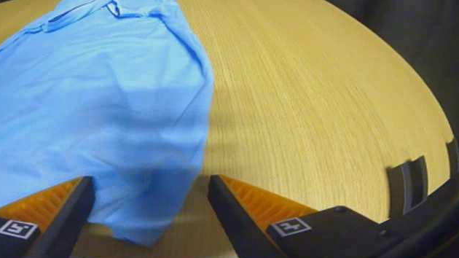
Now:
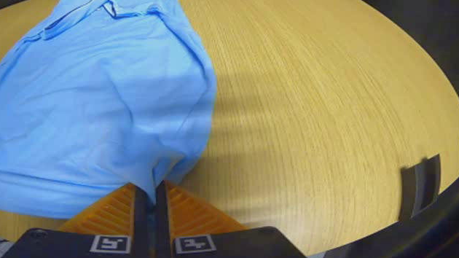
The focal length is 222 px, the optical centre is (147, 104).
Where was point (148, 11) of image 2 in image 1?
[151, 13]
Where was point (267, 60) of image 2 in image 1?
[260, 65]
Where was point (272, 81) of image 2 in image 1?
[265, 84]
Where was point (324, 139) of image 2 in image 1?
[313, 137]
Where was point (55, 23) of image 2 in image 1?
[58, 18]
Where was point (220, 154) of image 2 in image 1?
[214, 144]
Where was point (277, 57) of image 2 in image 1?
[270, 63]
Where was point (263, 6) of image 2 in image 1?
[260, 18]
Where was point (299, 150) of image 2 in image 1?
[289, 145]
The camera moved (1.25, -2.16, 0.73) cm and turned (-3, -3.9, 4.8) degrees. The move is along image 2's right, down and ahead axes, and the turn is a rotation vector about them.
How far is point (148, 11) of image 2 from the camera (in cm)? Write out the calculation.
In image 1: (151, 13)
Lens distortion: too large to triangulate
Depth by eye ≈ 34.3 cm
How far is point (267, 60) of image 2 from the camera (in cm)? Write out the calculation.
In image 1: (260, 65)
Lens distortion: too large to triangulate
Depth by eye ≈ 21.7 cm
